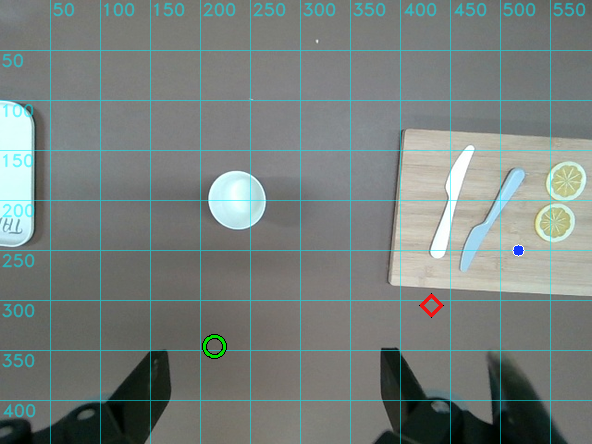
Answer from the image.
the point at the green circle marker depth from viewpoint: 58.2 cm
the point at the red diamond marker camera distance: 56.8 cm
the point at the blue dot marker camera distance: 54.1 cm
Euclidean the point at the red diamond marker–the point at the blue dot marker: 15.5 cm
